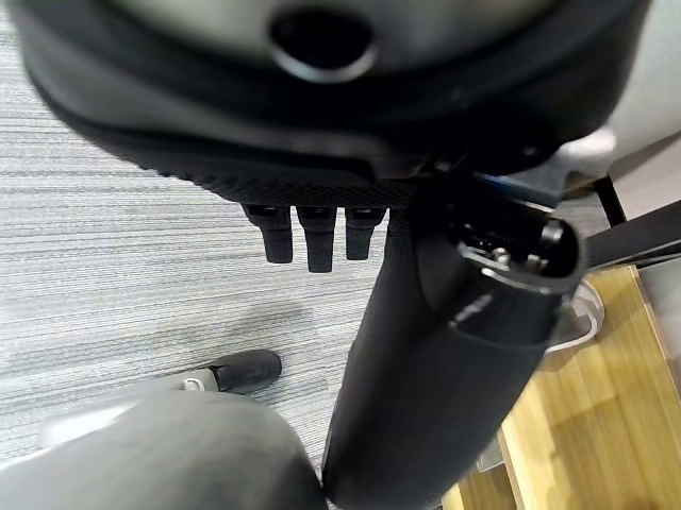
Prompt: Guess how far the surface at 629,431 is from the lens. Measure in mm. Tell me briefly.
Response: It's 438 millimeters away.

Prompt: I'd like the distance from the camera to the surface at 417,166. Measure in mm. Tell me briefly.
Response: Approximately 61 millimeters.

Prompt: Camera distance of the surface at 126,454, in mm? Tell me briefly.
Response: The depth is 121 millimeters.

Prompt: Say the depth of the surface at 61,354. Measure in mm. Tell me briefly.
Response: About 472 millimeters.

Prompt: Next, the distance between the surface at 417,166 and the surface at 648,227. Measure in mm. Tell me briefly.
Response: About 268 millimeters, straight-line.

